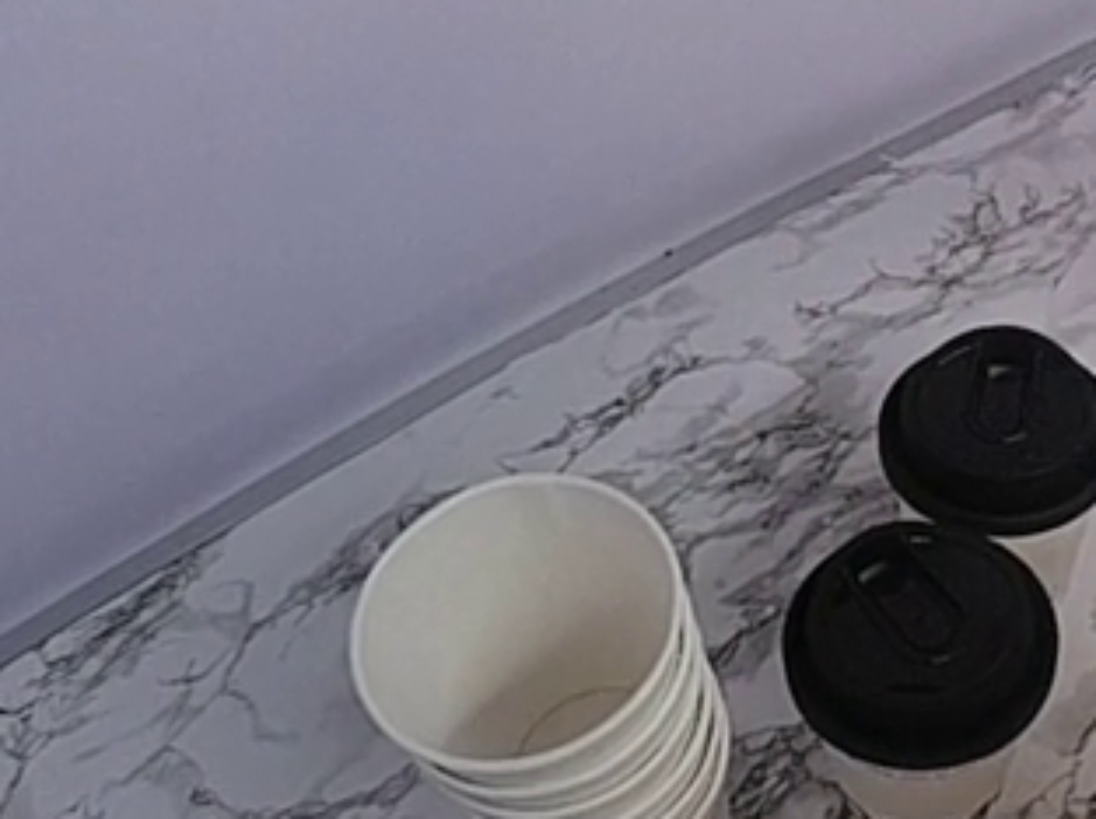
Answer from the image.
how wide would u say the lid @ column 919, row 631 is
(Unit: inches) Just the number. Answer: 3.4
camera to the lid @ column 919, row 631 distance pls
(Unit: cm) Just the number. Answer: 36.0
